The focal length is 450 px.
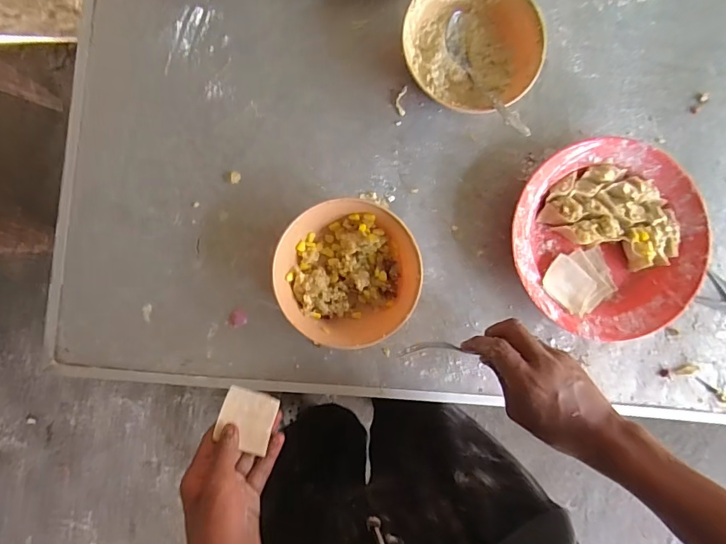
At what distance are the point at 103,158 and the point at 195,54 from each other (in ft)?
0.486

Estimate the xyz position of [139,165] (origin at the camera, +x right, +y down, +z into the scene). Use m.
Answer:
(-0.240, -0.114, 0.470)

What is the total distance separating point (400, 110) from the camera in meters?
0.487

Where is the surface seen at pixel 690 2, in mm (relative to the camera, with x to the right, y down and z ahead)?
(363, -300, 508)

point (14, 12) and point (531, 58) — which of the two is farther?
point (14, 12)

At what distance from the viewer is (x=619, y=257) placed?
510 millimetres

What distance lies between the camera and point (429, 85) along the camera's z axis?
473 mm

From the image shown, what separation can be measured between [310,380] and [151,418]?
901mm

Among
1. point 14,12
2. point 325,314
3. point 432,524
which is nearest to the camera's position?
point 432,524

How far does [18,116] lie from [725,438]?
207.3 centimetres

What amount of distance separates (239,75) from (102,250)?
0.777 feet

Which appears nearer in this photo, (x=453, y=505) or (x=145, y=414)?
(x=453, y=505)

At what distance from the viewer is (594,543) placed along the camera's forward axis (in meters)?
1.264

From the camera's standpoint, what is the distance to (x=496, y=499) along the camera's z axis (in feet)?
1.257

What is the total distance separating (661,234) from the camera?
488mm

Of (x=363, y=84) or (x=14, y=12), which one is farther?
(x=14, y=12)

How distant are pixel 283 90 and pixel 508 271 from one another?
1.037 ft

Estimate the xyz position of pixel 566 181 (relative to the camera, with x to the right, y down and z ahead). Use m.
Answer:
(0.218, -0.098, 0.488)

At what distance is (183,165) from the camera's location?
478 mm

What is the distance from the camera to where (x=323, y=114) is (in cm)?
47.6

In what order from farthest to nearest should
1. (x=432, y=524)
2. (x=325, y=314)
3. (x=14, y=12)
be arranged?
1. (x=14, y=12)
2. (x=325, y=314)
3. (x=432, y=524)

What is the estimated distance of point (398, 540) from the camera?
0.365m

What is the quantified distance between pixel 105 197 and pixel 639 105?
1.951ft
